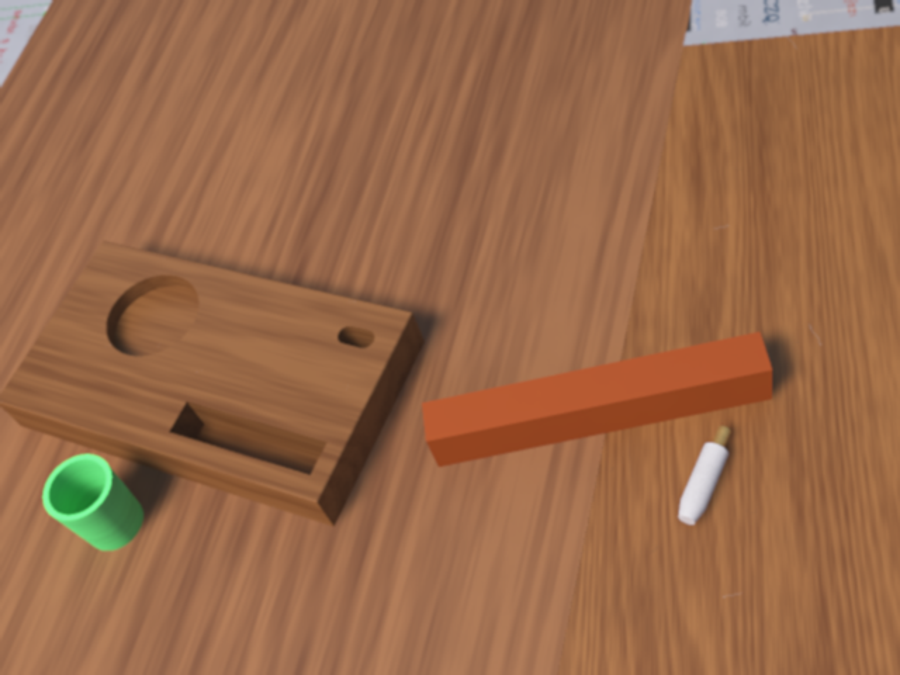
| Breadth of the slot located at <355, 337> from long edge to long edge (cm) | 1 |
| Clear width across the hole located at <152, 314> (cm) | 5 |
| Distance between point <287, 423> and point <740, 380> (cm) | 20 |
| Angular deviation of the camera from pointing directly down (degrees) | 36 |
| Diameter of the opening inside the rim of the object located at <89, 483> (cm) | 3 |
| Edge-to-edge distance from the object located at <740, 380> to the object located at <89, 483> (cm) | 14 |
